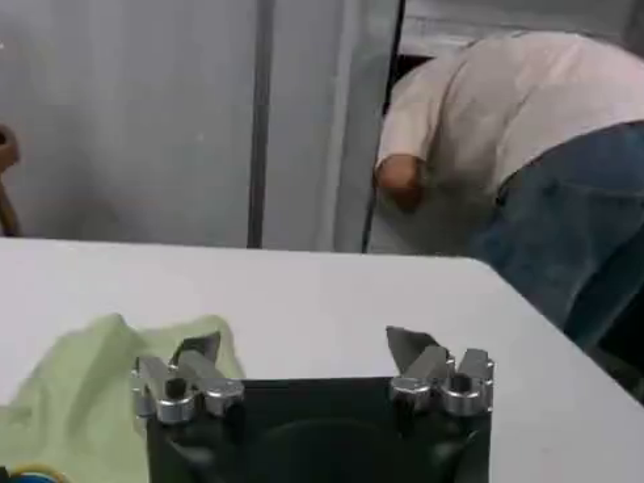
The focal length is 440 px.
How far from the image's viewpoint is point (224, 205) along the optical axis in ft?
5.97

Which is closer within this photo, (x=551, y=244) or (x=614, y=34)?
(x=551, y=244)

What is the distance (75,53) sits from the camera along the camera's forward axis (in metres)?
1.53

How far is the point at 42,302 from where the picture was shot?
1.318 ft

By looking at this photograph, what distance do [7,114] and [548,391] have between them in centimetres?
193.5

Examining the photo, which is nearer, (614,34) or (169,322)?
(169,322)

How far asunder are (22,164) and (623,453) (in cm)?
198.9

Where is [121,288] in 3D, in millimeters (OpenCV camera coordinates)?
(-212, 49, 444)

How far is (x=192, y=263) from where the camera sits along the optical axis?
1.683 ft

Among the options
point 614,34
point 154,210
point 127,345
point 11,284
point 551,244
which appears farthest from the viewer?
point 154,210

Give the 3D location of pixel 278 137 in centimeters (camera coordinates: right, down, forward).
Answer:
(-17.6, -41.4, 173.4)

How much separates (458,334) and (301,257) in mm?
214

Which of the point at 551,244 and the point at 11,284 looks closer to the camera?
the point at 11,284

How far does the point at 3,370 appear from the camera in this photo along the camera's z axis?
1.032ft

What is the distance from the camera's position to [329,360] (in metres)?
0.38

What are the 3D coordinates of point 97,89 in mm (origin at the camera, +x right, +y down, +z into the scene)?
(-847, -570, 1586)

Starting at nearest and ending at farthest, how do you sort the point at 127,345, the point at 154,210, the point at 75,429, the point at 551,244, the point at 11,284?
the point at 75,429 < the point at 127,345 < the point at 11,284 < the point at 551,244 < the point at 154,210

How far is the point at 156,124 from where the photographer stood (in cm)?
166.1

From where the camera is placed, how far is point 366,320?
442 mm

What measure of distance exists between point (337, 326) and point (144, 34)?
5.054ft

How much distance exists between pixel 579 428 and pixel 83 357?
39.0 cm

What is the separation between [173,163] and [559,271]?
4.810 ft

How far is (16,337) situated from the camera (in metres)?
0.35
